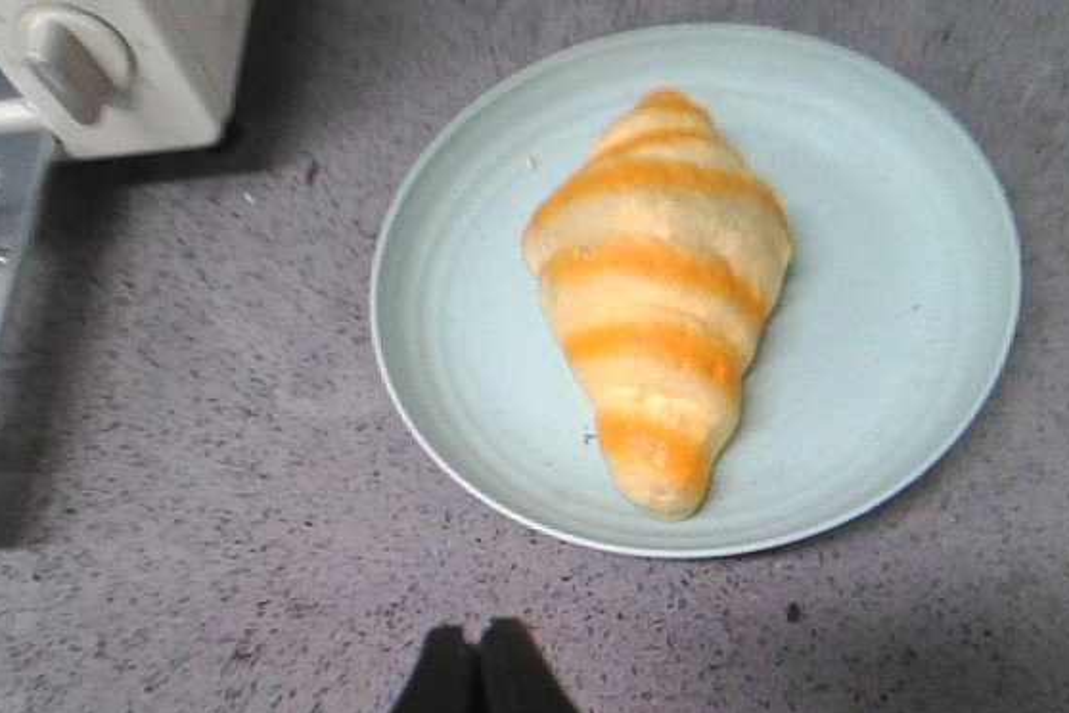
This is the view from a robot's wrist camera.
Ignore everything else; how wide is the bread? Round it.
I'd put it at 8 centimetres.

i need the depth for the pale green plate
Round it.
It's about 28 centimetres away.

